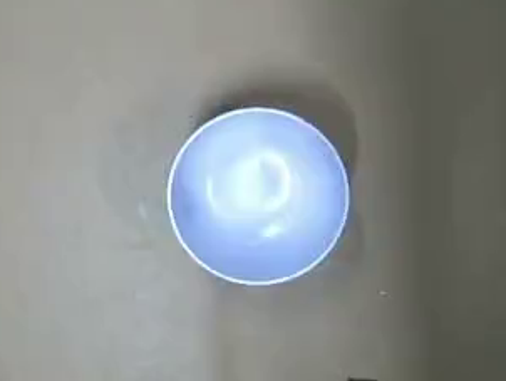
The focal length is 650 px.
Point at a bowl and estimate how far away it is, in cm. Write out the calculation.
Position in the image: (258, 195)
Edge pixels: (168, 197), (349, 197)
Apparent size = 349 - 168 = 181 px
True size ≈ 14.3 cm
Depth = focal length * true size / apparent size = 650 * 14.3 / 181 = 51.4 cm
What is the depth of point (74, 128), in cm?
54.8
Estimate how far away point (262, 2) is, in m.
0.514
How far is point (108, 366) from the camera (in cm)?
58.6
